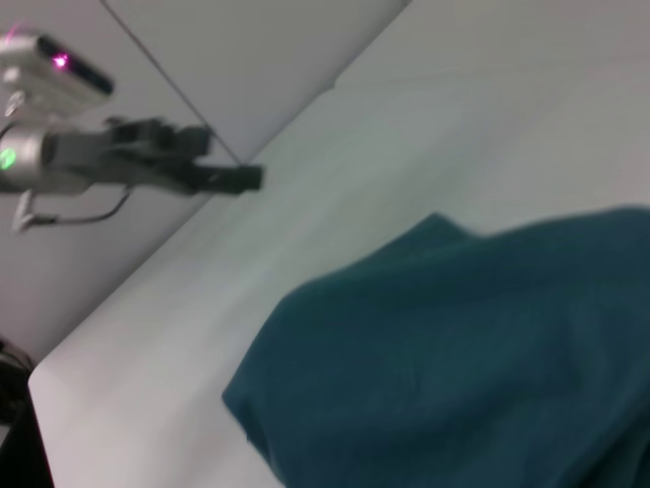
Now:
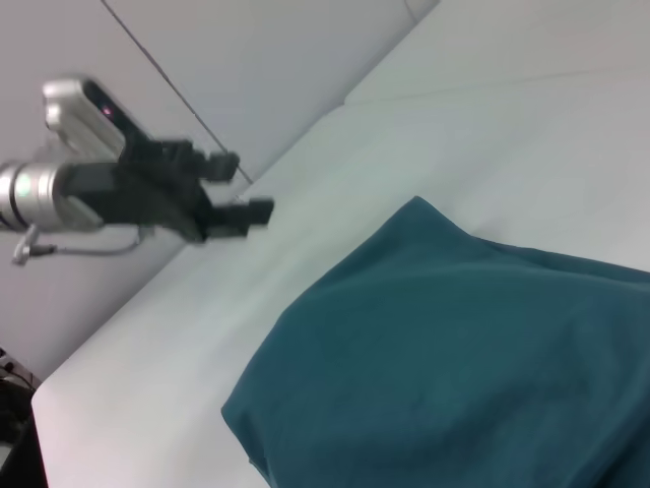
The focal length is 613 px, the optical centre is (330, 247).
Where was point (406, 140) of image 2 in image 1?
[397, 126]
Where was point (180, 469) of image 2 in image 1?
[180, 451]
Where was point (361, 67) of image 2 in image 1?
[351, 49]
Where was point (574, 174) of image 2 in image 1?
[561, 164]
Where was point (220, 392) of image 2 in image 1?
[218, 377]
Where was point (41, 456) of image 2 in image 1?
[40, 439]
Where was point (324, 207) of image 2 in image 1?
[316, 193]
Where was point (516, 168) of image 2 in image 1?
[505, 157]
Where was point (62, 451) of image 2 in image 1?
[62, 434]
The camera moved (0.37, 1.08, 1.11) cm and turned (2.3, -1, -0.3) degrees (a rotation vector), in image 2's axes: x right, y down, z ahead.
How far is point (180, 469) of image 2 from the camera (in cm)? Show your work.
Match in image 1: (180, 451)
Lens distortion: small
With the camera's turn undone = (180, 451) rotated by (-2.3, 1, 0.3) degrees = (188, 477)
Shift in x = 188 - 180 = 8 px, too small to triangulate
Depth by eye ~ 47.9 cm
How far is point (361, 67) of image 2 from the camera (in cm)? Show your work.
Match in image 1: (351, 49)
Lens distortion: small
With the camera's turn undone = (351, 49) rotated by (-2.3, 1, 0.3) degrees = (362, 76)
Shift in y = 76 - 67 = 9 px, too small to triangulate
Depth by eye ~ 99.7 cm
